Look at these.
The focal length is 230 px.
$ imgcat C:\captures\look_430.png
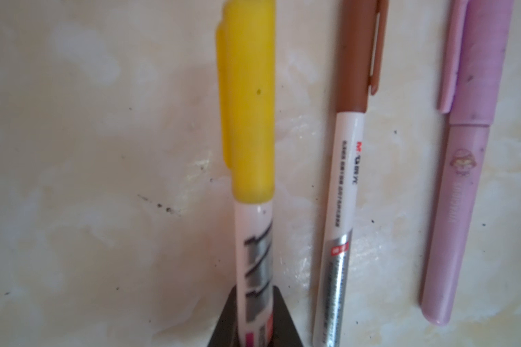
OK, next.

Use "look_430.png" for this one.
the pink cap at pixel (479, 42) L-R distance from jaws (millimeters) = 85 right
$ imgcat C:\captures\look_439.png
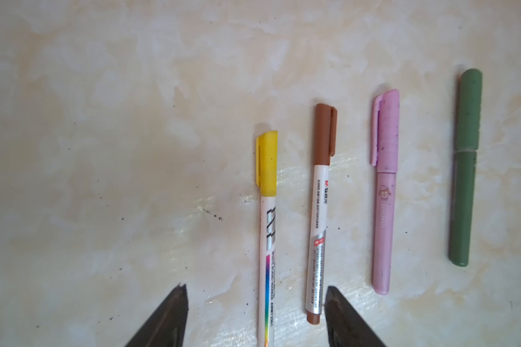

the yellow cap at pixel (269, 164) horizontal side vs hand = right
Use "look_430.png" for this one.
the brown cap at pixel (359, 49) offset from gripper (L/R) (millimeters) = 38 right
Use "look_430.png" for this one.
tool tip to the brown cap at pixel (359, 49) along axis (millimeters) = 29
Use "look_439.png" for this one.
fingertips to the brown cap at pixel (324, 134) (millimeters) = 109
